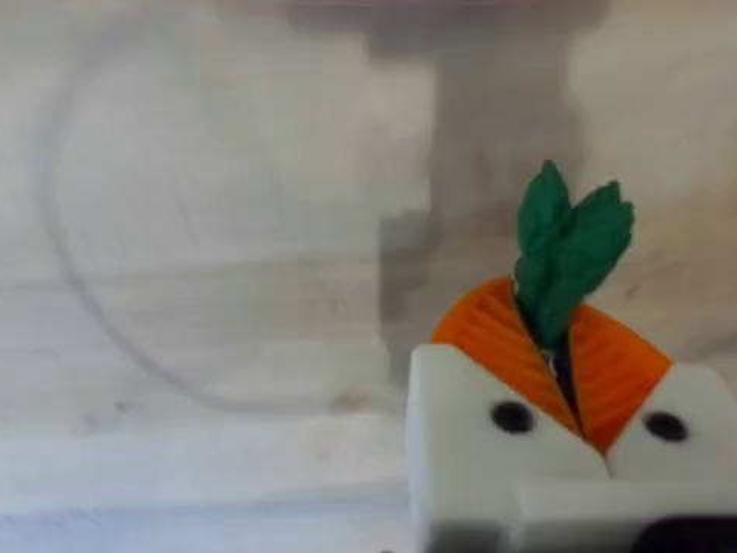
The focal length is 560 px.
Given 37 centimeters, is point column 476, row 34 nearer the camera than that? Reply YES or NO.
YES
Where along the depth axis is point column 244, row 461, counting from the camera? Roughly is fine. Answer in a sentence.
Point column 244, row 461 is at a depth of 33 centimeters.
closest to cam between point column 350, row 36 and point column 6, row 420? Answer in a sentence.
From the camera's viewpoint, the closer of point column 350, row 36 and point column 6, row 420 is point column 350, row 36.
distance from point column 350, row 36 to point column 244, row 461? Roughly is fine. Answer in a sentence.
Going straight from point column 350, row 36 to point column 244, row 461 covers 24 centimeters.
